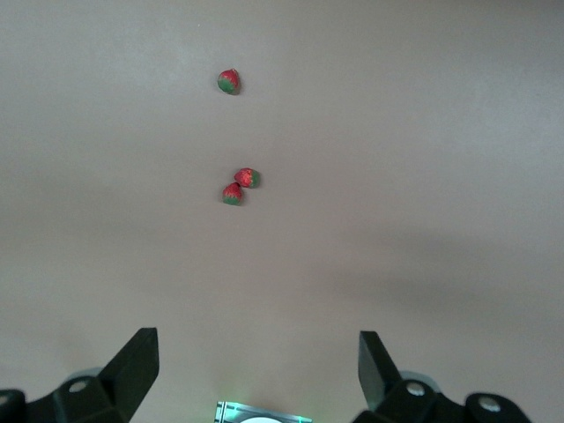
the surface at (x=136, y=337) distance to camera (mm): 136
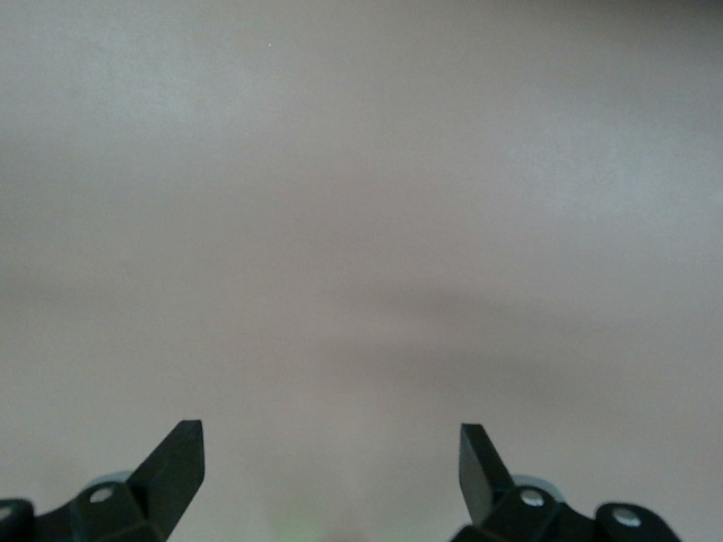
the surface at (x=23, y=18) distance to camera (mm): 467
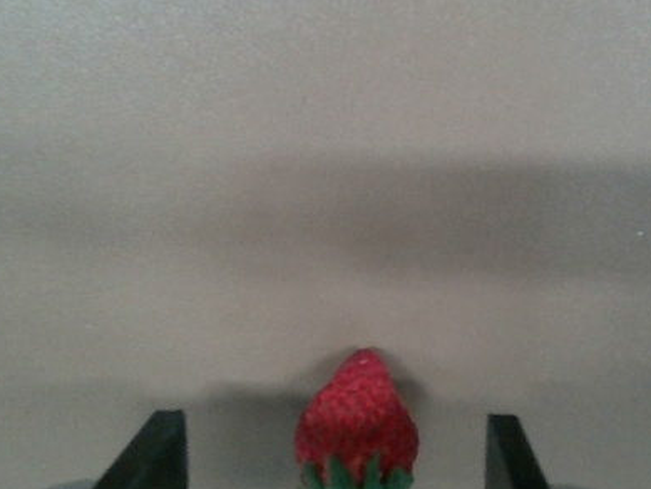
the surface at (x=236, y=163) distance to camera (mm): 165
